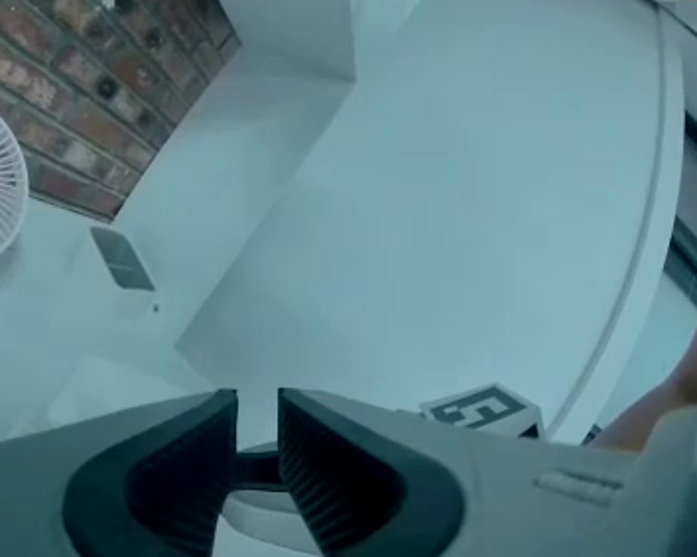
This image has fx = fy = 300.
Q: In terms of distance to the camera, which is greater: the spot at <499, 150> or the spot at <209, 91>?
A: the spot at <499, 150>
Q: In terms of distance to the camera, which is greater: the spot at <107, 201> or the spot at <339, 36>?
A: the spot at <107, 201>
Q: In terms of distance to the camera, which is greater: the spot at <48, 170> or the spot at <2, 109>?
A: the spot at <48, 170>
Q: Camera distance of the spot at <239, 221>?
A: 0.408 meters
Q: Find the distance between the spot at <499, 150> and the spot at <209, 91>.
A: 0.695 meters
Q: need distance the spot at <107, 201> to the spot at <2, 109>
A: 0.271 meters
